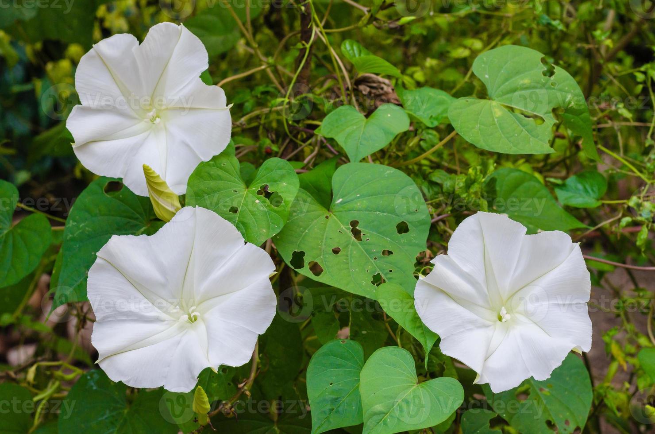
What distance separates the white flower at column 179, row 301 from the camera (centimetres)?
42.7
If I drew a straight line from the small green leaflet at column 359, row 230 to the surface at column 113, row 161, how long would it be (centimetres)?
15.7
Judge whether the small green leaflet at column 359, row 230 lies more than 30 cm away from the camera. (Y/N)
Y.
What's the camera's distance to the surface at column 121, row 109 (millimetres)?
466
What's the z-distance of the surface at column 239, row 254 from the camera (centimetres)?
41.2
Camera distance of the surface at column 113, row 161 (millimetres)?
461
